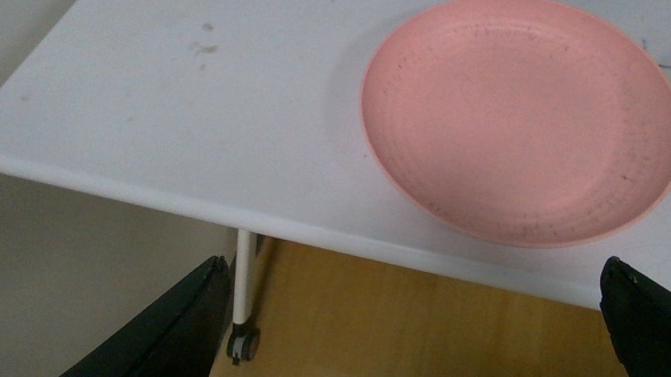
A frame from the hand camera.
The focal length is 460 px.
the pink plate at (x=522, y=115) distance along gripper axis - 24.7 cm
the pink plate at (x=522, y=115) left or right of hand - right
